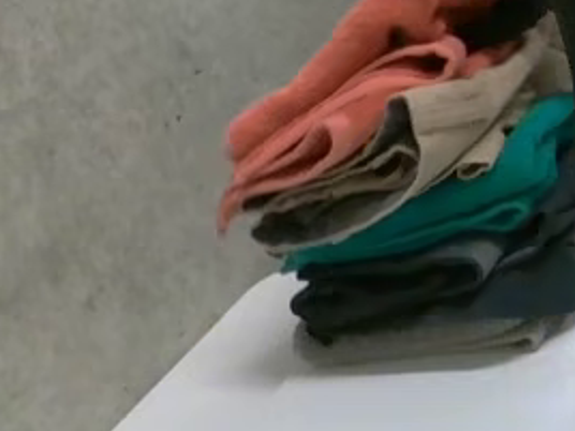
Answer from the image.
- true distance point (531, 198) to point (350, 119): 12.1 cm
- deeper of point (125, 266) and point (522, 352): Point (125, 266)
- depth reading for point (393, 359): 65.0 cm
